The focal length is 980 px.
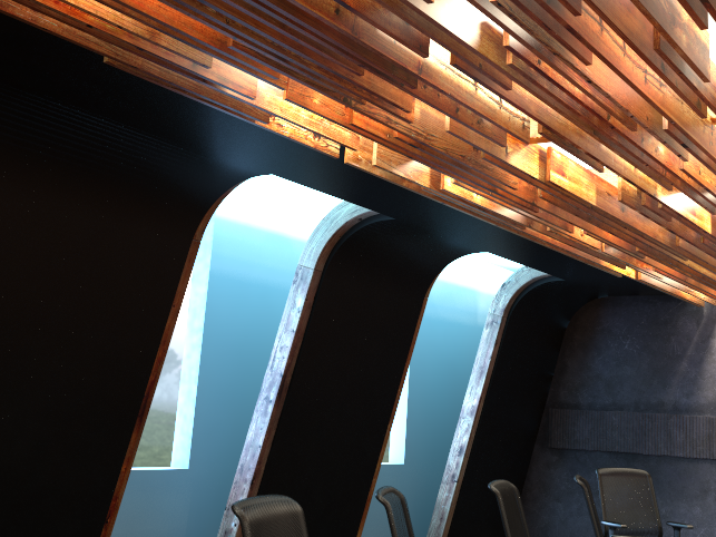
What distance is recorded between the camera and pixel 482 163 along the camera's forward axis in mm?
5381

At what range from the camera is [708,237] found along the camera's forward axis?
22.5 ft

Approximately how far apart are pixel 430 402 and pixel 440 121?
6.85 metres

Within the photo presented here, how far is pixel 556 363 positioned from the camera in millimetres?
11739

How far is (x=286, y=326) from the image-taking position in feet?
25.7

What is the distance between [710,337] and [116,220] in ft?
23.6

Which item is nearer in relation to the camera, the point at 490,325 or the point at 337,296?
the point at 337,296

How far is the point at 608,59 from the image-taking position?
3.56 m

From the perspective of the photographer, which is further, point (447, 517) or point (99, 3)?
point (447, 517)

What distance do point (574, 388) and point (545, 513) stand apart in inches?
57.8

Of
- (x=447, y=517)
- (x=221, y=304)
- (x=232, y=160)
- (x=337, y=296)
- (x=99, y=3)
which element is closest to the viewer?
(x=99, y=3)

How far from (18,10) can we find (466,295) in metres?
9.11

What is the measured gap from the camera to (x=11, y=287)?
18.6ft

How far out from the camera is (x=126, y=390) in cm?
652

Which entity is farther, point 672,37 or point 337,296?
point 337,296

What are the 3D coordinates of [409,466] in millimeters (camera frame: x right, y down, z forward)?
(576, 2167, 11033)

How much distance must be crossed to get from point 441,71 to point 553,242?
372 cm

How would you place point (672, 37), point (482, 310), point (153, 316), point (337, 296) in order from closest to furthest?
point (672, 37)
point (153, 316)
point (337, 296)
point (482, 310)

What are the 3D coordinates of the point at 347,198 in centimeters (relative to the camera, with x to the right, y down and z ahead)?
(-7, -49, 690)

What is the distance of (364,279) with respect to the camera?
27.1ft

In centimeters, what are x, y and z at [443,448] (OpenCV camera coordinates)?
(101, 209, 1166)

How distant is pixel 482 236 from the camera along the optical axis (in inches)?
315

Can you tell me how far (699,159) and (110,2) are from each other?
9.79 ft
